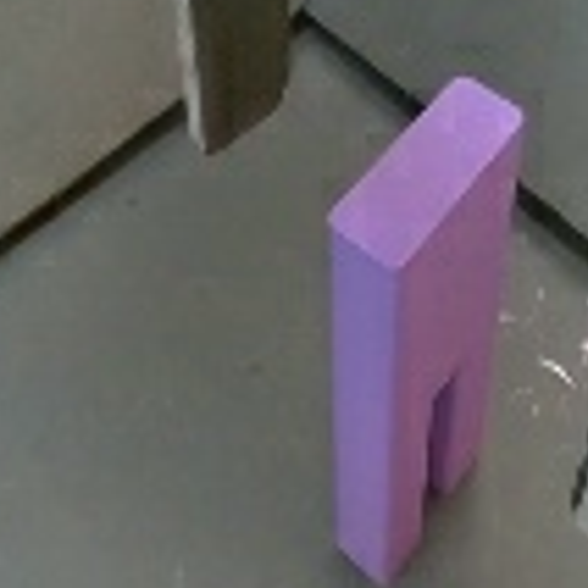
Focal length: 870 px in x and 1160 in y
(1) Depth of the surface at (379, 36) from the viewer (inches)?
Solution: About 15.1 inches
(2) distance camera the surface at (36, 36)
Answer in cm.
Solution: About 34.9 centimeters
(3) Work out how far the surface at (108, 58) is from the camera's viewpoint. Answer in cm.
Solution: About 36.2 centimeters
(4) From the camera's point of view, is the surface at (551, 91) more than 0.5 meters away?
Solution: No
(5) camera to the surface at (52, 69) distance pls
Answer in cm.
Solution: About 35.1 centimeters
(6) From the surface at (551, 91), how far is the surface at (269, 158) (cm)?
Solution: About 11.4 centimeters
